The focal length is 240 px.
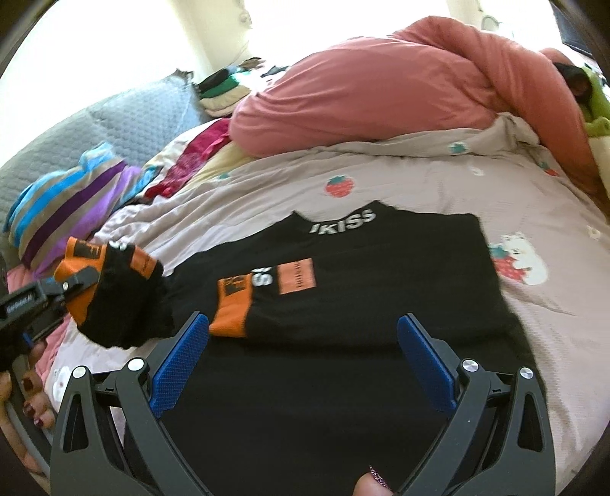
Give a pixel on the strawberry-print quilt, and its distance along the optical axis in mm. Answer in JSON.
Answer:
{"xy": [457, 179], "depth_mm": 334}

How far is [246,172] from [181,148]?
51.8cm

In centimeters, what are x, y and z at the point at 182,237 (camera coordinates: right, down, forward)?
(-24.8, -2.6, 43.3)

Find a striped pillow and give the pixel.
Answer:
(65,206)

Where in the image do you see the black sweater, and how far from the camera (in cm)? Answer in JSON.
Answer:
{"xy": [381, 274], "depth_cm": 25.1}

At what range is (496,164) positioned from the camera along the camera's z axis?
332 millimetres

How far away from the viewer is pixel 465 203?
11.52 inches

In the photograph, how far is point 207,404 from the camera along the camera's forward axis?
0.177 metres

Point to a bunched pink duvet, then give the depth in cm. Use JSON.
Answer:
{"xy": [400, 87], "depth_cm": 35.6}

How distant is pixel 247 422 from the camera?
0.161 m

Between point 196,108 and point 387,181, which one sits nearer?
point 387,181

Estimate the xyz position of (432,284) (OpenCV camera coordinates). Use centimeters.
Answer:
(13.7, 3.5, 22.0)

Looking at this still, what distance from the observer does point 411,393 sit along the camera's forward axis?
0.151 m

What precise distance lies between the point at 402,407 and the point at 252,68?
2.340 m

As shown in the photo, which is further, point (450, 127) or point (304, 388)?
point (450, 127)

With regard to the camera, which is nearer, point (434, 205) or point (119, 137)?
point (434, 205)

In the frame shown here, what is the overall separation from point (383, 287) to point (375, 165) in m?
0.293

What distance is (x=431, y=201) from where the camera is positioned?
32.0 cm

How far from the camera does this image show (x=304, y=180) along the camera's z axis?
1.525ft

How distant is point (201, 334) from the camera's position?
0.105 m

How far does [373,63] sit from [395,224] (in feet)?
1.150
